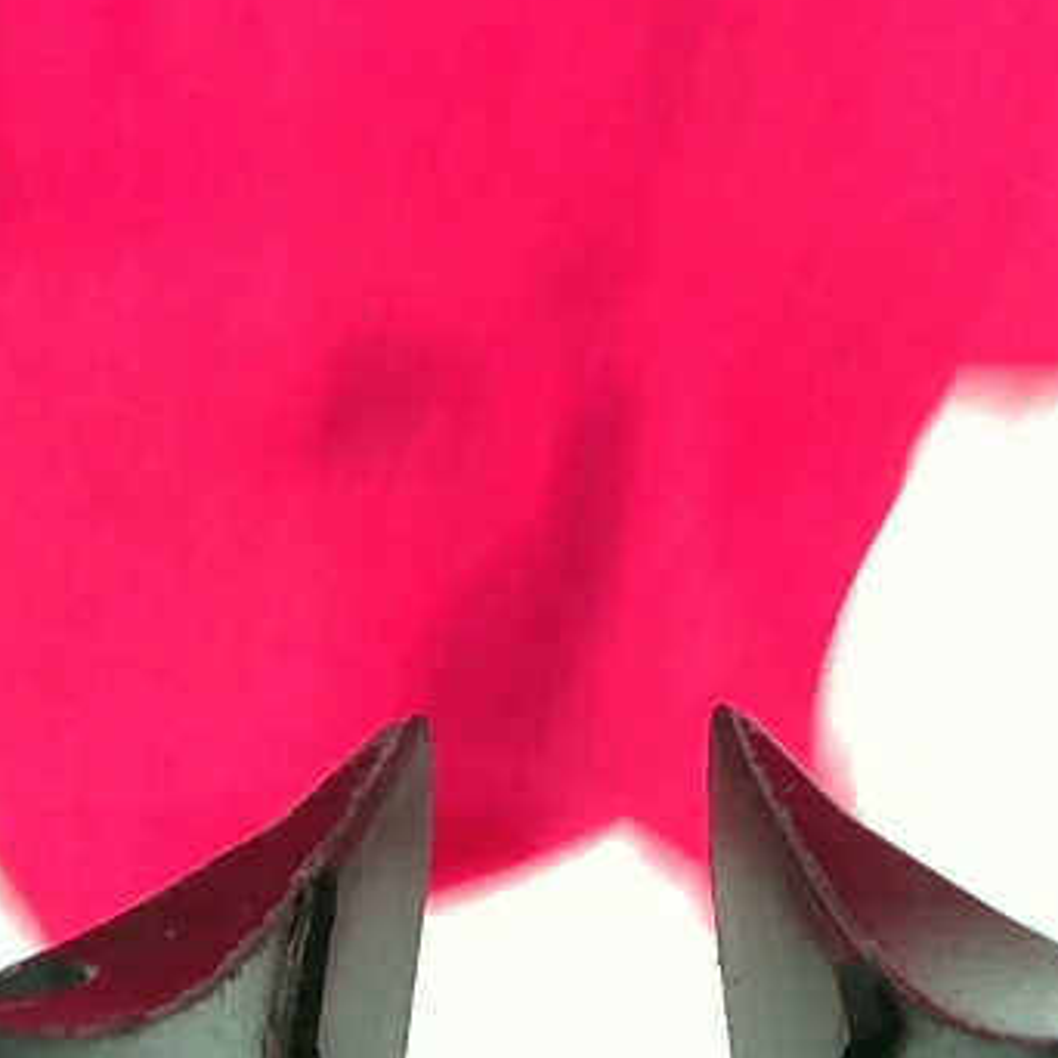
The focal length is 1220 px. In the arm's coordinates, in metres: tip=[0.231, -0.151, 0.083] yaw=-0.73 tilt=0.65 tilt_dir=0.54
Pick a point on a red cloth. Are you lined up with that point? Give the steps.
Red cloth: at (289, 301)
Going straight down, the gripper lands at: (486, 608)
Error right in the image ≈ -0.030 m
Error up in the image ≈ 0.053 m
Image right, in the arm's axes = (cos(yaw), sin(yaw)) = (cos(-0.73), sin(-0.73)) = (0.745, -0.667)
Image up, in the arm's axes = (-sin(yaw), cos(yaw)) = (0.667, 0.745)
Move = error right * image right + error up * image up = -0.030 * (0.745, -0.667) + 0.053 * (0.667, 0.745) = (0.013, 0.059) m
New position = tip + move = (0.231, -0.151) + (0.013, 0.059) = (0.244, -0.092) m
Length of the move = sqrt(0.013^2 + 0.059^2) = 0.060 m
Lined up (within 0.02 m)? 0.060 >= 0.02, so no
